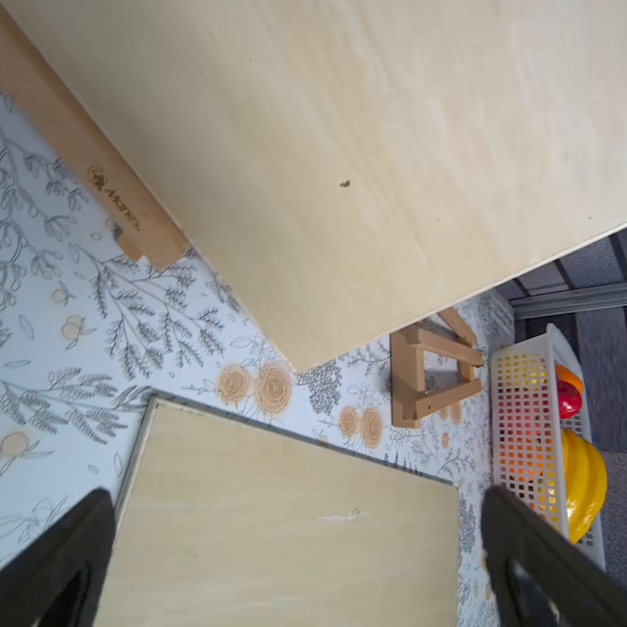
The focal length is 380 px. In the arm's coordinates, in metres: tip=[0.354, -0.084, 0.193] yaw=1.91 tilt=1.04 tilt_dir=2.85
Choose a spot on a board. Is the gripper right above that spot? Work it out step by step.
Board: pixel (386, 128)
Where the gripper would land: (76, 454)
Offset right in the picture ~ 0.067 m
Offset up in the picture ~ 0.144 m
Picture right, in the arm's axes = (cos(yaw), sin(yaw)) = (cos(1.91), sin(1.91)) = (-0.333, 0.943)
Picture up, in the arm's axes = (-sin(yaw), cos(yaw)) = (-0.943, -0.333)
Move = offset right * picture right + offset up * picture up = 0.067 * (-0.333, 0.943) + 0.144 * (-0.943, -0.333) = (-0.158, 0.015) m
Target = tip + move = (0.354, -0.084) + (-0.158, 0.015) = (0.196, -0.069) m
Length of the move = sqrt((-0.158)**2 + 0.015**2) = 0.159 m
Lined up (within 0.02 m)? 0.159 >= 0.02, so no
